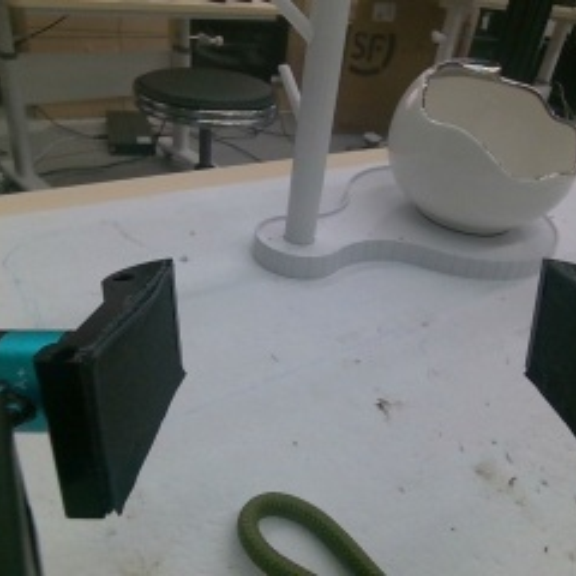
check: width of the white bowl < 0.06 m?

No.

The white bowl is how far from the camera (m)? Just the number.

0.320

